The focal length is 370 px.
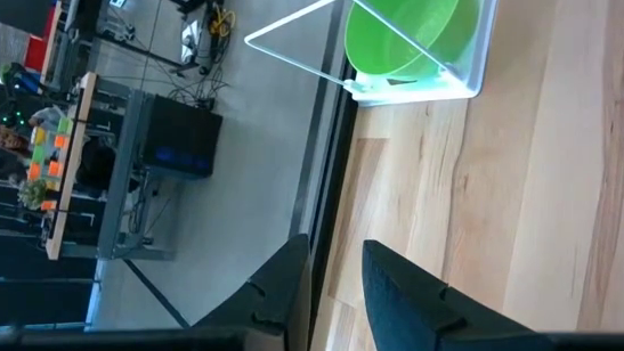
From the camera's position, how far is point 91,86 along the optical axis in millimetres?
2294

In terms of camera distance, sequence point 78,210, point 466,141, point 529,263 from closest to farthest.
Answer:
point 529,263 < point 466,141 < point 78,210

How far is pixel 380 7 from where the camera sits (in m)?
0.36

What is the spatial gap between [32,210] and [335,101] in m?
2.79

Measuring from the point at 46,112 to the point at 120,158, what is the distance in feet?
2.52

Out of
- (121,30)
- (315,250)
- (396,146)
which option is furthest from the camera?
(121,30)

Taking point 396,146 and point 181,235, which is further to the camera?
point 181,235

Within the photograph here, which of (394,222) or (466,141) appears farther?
(394,222)

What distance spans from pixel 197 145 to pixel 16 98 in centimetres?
176.9

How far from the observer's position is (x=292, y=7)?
221.7 centimetres

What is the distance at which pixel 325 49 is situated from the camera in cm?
189.5

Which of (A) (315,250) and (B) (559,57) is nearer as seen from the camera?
(B) (559,57)

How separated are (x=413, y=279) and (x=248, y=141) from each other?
2284mm

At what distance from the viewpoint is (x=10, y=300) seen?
364.4 cm

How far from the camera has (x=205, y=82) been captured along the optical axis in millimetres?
2944

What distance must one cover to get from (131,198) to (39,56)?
170.6 centimetres

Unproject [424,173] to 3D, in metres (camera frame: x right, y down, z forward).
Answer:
(0.100, -0.001, 0.332)

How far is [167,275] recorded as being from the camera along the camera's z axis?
2886 mm

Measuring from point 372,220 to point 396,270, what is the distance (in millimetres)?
286

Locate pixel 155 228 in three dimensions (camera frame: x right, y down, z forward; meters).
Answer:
(-1.394, 0.473, 3.238)

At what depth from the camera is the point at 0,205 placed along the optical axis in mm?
2988

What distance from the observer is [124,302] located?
3.53 meters

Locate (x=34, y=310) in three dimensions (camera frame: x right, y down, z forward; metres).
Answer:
(-2.981, 1.452, 3.804)
